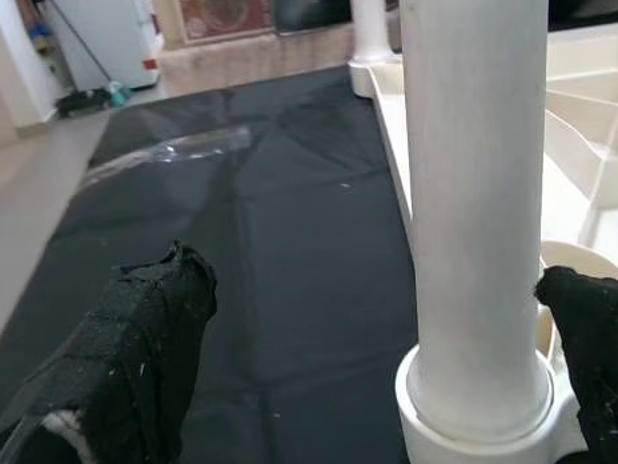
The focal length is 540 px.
<question>Is the camera more than 0.06 metres away from point <434, 60>? Answer yes or no.</question>
<answer>Yes</answer>
<question>Is the camera more than 0.05 metres away from the leg located at <476, 163>? Answer yes or no.</question>
<answer>Yes</answer>
<question>Is the camera more than 0.099 metres away from point <148, 463>? Answer yes or no.</question>
<answer>No</answer>
<question>Is the camera more than 0.2 metres away from point <582, 167>? Answer yes or no.</question>
<answer>Yes</answer>
<question>Is the camera more than 0.07 metres away from point <426, 328>? Answer yes or no.</question>
<answer>Yes</answer>
<question>Is the camera more than 0.1 metres away from point <370, 339>? Answer yes or no.</question>
<answer>Yes</answer>
